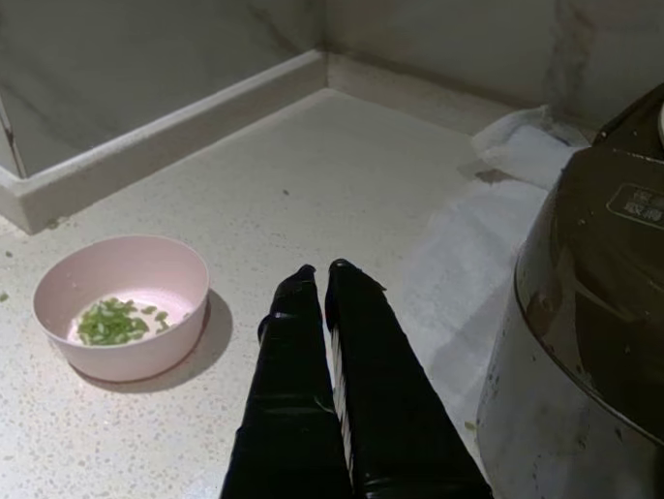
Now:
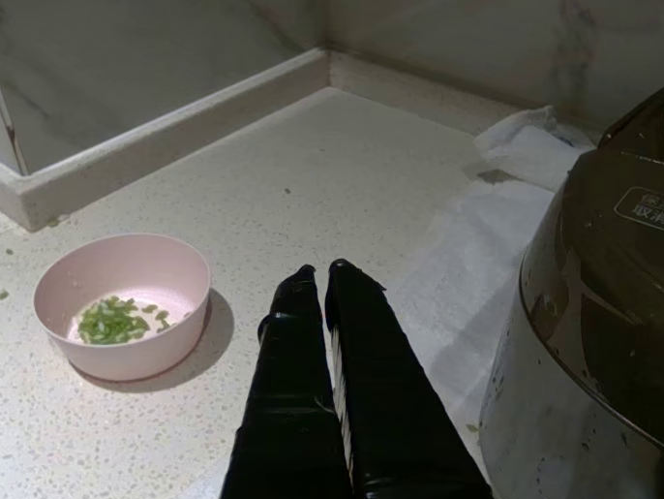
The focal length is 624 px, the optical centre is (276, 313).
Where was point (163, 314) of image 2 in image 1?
[162, 315]
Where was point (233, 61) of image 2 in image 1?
[231, 63]
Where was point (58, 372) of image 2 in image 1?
[58, 373]
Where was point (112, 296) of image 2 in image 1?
[111, 298]
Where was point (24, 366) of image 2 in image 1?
[24, 368]
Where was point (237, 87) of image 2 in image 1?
[235, 89]
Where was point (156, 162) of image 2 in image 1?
[154, 164]
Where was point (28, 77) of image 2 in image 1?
[27, 80]
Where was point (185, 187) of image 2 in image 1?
[183, 189]
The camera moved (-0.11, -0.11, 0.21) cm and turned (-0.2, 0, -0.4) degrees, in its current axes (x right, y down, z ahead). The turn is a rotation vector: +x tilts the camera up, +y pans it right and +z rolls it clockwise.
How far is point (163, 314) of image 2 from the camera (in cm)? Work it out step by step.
Same point in image 1: (162, 315)
Lens distortion: small
With the camera's turn undone = (162, 315) rotated by (0.2, 0, 0.4) degrees = (162, 312)
Shift in y = 312 − 314 = -2 px, too small to triangulate
Estimated depth ≈ 45.5 cm
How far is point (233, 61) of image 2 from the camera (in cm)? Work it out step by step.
Same point in image 1: (231, 63)
Lens distortion: small
With the camera's turn undone = (231, 63) rotated by (0.2, 0, 0.4) degrees = (233, 60)
Shift in y = 60 − 61 = -1 px, too small to triangulate
Estimated depth ≈ 65.2 cm
